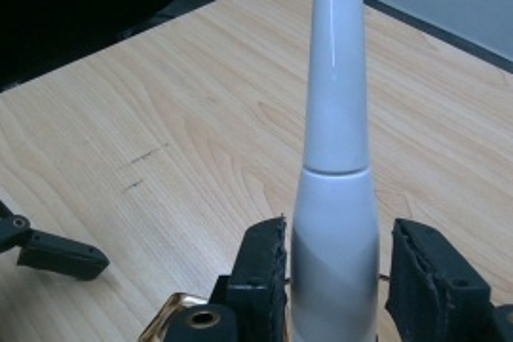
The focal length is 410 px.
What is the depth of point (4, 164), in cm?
29.2
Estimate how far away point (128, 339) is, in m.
0.22
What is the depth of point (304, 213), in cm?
8.6
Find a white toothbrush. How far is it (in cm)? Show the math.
Pixel: (337, 234)
Endpoints: (293, 226), (377, 226)
Apparent size = 377 − 293 = 84 px
True size ≈ 1.8 cm
Distance from the camera = focal length × true size / apparent size = 410 × 1.8 / 84 = 8.8 cm
